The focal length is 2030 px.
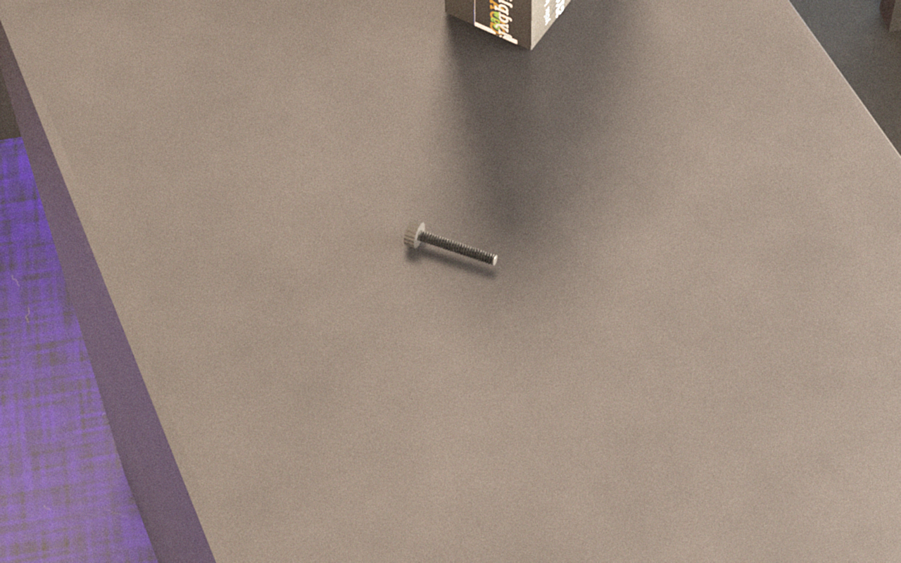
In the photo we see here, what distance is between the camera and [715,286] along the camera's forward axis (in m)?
0.695

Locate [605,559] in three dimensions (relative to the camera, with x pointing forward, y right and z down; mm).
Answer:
(635, 49, 87)

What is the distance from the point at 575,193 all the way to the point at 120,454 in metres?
0.534

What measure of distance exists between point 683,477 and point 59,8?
308 millimetres

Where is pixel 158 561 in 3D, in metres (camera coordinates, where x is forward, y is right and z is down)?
(1.170, -0.168, 0.162)

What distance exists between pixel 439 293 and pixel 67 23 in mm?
192

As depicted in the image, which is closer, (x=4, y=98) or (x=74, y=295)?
(x=74, y=295)

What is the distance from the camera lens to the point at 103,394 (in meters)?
1.107

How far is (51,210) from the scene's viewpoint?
0.923m

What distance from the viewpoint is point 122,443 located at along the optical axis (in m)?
1.085

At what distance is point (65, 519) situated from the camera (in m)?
1.207

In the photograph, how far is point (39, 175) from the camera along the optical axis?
0.927 m

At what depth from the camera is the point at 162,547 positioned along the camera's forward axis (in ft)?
3.380

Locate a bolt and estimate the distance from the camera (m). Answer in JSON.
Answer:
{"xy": [419, 236], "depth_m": 0.703}

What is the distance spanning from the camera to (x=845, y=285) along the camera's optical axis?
69.4 centimetres

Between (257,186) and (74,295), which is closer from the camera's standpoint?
(257,186)

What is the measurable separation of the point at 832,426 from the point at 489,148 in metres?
0.163

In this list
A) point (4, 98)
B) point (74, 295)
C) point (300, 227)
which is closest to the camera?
point (300, 227)
